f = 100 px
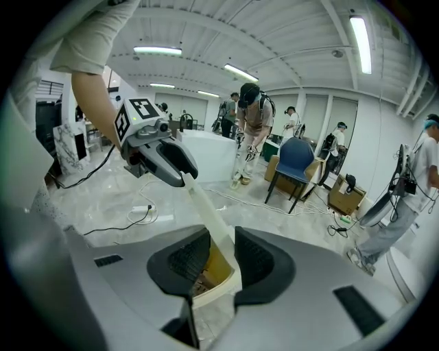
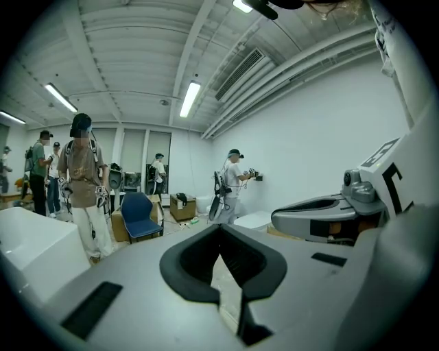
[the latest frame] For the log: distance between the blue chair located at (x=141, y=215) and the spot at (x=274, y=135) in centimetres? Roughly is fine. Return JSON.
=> {"value_cm": 252}
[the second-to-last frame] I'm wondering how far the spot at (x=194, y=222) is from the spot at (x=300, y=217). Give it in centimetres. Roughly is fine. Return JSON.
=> {"value_cm": 118}
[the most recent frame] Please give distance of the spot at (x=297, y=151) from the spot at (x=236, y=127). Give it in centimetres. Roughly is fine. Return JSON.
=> {"value_cm": 174}
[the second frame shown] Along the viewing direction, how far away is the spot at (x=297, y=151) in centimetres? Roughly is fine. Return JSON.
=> {"value_cm": 136}
